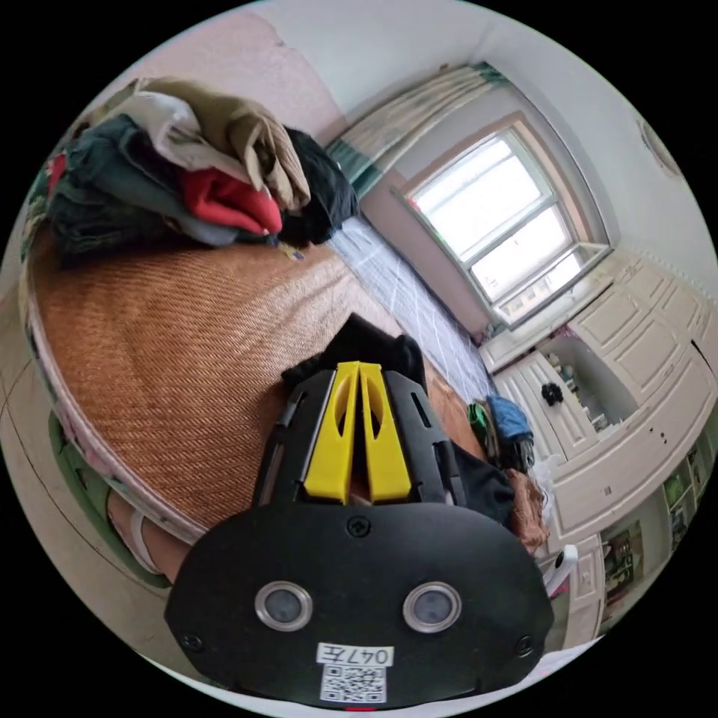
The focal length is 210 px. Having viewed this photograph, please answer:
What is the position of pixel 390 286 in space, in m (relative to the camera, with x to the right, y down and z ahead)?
(0.163, -0.431, 1.109)

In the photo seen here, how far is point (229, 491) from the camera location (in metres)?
0.162

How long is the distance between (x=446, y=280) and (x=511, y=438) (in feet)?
7.135

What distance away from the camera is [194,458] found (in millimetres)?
153

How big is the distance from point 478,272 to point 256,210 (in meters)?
3.177

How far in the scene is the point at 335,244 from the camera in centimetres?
79.7

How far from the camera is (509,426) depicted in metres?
0.835

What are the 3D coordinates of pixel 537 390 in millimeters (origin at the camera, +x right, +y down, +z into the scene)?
(1699, 239, 1605)

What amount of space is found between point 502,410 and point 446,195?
109.90 inches

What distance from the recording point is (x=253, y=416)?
222mm

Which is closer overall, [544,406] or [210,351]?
[210,351]

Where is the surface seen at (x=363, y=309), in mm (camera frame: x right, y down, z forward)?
(6, -178, 658)

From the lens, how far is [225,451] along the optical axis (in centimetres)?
17.9

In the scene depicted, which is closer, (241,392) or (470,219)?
(241,392)

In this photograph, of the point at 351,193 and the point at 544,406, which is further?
the point at 544,406

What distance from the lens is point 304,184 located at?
30.1 cm

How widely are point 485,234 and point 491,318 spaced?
3.985 feet

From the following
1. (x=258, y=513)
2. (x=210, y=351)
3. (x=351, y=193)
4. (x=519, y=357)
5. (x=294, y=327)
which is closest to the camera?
(x=258, y=513)

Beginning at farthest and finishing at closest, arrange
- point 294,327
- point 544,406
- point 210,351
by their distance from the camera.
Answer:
point 544,406 > point 294,327 > point 210,351

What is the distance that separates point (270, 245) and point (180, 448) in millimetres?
465

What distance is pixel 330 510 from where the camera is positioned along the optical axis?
5.1cm

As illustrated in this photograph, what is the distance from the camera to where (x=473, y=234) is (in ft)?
7.760

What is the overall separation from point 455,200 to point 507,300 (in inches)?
62.83
